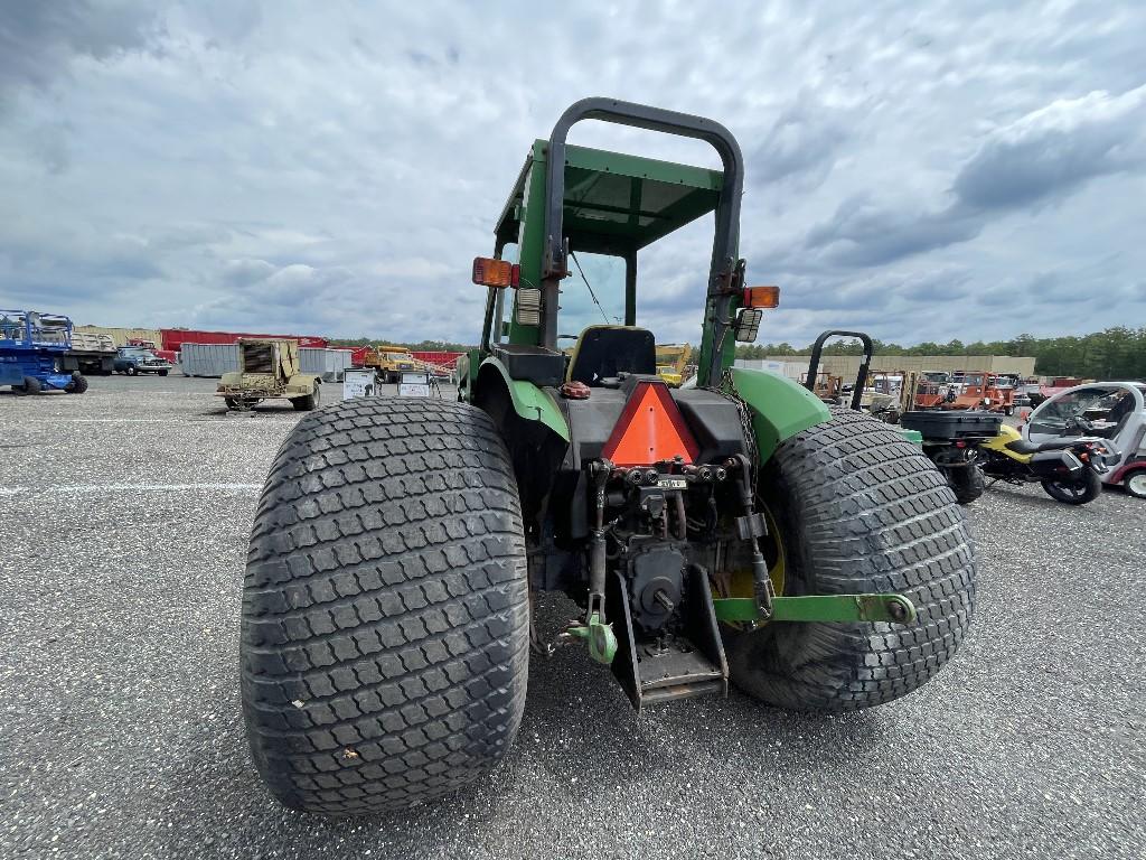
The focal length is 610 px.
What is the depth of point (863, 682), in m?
2.477
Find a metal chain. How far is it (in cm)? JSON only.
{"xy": [744, 423], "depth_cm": 271.3}
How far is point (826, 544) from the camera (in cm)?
245.8
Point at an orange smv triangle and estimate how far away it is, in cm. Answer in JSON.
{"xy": [650, 430], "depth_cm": 251.8}
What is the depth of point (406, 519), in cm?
199.6
